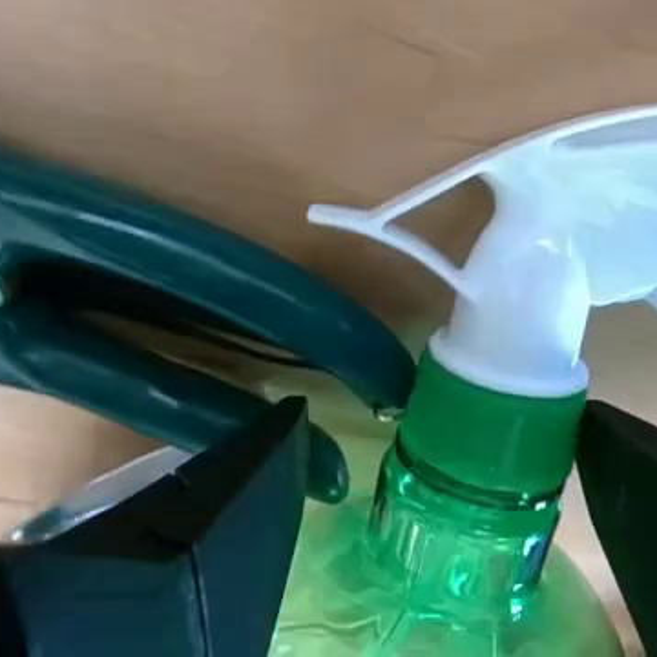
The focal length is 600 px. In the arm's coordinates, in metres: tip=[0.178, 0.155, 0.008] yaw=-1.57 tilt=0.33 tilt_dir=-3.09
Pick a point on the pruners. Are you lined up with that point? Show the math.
Pruners: pixel (86, 291)
Going straight down, the gripper lands at: (451, 426)
Error right in the picture ≈ -0.065 m
Error up in the picture ≈ 0.020 m
Picture right, in the arm's axes = (cos(yaw), sin(yaw)) = (cos(-1.57), sin(-1.57)) = (0.001, -1.000)
Picture up, in the arm's axes = (-sin(yaw), cos(yaw)) = (1.000, 0.001)
Move = error right · picture right + error up · picture up = -0.065 · (0.001, -1.000) + 0.020 · (1.000, 0.001) = (0.020, 0.065) m
Target = tip + move = (0.178, 0.155) + (0.020, 0.065) = (0.198, 0.220) m
Length of the move = √(0.020² + 0.065²) = 0.068 m
Lined up (within 0.02 m)? 0.068 ≥ 0.02, so no
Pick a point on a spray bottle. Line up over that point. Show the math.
Spray bottle: pixel (579, 382)
Going straight down, the gripper lands at: (451, 426)
Error right in the picture ≈ 0.020 m
Error up in the picture ≈ 0.015 m
Picture right, in the arm's axes = (cos(yaw), sin(yaw)) = (cos(-1.57), sin(-1.57)) = (0.001, -1.000)
Picture up, in the arm's axes = (-sin(yaw), cos(yaw)) = (1.000, 0.001)
Move = error right · picture right + error up · picture up = 0.020 · (0.001, -1.000) + 0.015 · (1.000, 0.001) = (0.015, -0.020) m
Target = tip + move = (0.178, 0.155) + (0.015, -0.020) = (0.193, 0.135) m
Length of the move = √(0.015² + (-0.020)²) = 0.025 m
Lined up before the move (within 0.02 m)? 0.025 ≥ 0.02, so no
